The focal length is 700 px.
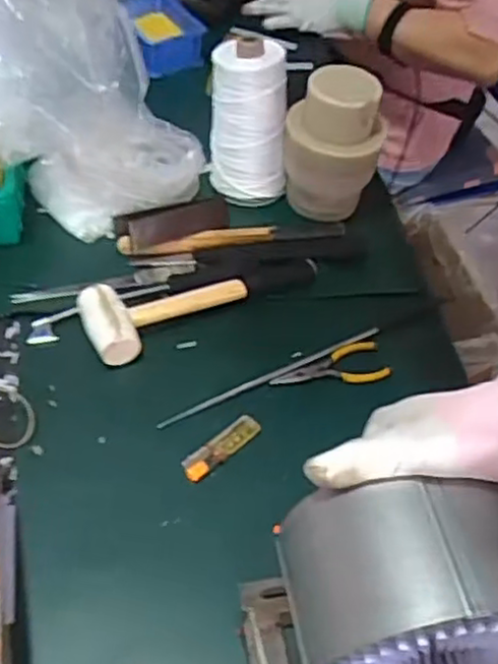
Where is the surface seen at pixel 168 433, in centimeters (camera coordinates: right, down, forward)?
(-7.9, 10.0, 67.1)

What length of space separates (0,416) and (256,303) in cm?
29.7

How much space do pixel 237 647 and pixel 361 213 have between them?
556mm

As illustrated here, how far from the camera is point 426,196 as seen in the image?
1.50 m

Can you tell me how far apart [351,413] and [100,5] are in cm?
55.2

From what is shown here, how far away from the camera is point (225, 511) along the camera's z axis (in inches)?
24.30

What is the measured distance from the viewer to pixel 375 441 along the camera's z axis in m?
0.41

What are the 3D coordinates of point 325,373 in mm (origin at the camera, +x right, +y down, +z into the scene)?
(78, 46, 723)

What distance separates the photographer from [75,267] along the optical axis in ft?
2.69

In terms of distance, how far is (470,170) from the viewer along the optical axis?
152.1 centimetres

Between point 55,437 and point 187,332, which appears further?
point 187,332

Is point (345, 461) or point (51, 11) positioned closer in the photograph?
point (345, 461)

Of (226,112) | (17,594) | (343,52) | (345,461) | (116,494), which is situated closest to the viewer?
(345,461)

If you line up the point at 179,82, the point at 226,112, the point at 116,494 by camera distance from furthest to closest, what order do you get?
the point at 179,82 > the point at 226,112 > the point at 116,494

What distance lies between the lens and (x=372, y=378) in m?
0.73

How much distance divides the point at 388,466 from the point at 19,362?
0.45m

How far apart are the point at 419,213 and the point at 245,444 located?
92.5 cm

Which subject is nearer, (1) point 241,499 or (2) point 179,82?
(1) point 241,499

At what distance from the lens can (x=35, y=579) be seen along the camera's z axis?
0.56 meters

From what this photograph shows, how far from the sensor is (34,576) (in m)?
0.56

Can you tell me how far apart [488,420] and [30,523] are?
0.40 m

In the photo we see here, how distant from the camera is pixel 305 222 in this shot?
87.8 centimetres

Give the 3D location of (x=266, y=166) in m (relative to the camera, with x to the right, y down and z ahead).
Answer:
(0.020, -0.191, 0.874)
